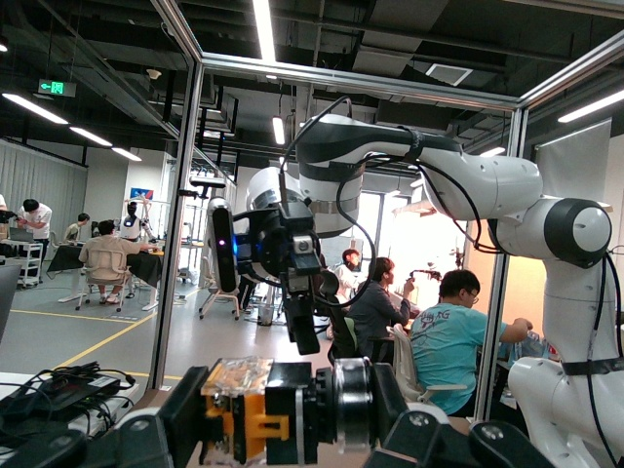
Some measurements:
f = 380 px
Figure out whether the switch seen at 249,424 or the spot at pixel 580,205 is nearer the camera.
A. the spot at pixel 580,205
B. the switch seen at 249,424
B
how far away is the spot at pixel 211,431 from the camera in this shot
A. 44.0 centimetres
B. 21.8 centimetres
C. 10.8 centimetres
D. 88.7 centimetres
C
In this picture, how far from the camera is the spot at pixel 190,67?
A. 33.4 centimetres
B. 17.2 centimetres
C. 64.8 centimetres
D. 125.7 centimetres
D
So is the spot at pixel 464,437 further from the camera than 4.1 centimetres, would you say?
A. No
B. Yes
B
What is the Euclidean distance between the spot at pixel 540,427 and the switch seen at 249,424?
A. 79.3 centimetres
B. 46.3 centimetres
A
